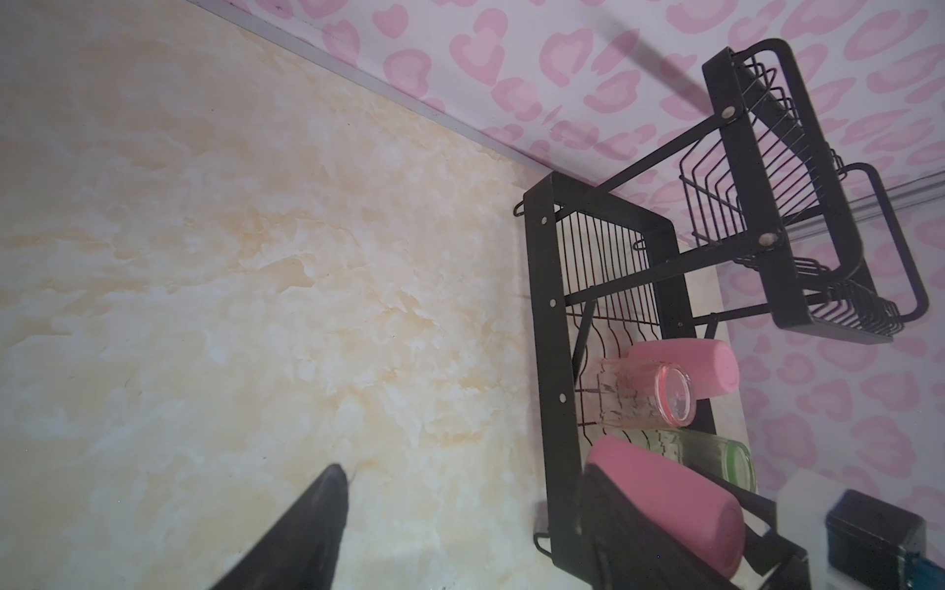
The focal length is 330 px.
### Was the camera aimed too far left to have the dish rack @ column 763, row 173 centred?
Yes.

### Going by the picture, should the dish rack @ column 763, row 173 be shifted left or right to make it less off-centre?
Left.

### For someone facing the lens head-on, which arm, right or left, would have to reach across their body to touch the pink cup @ column 704, row 357?
Right.

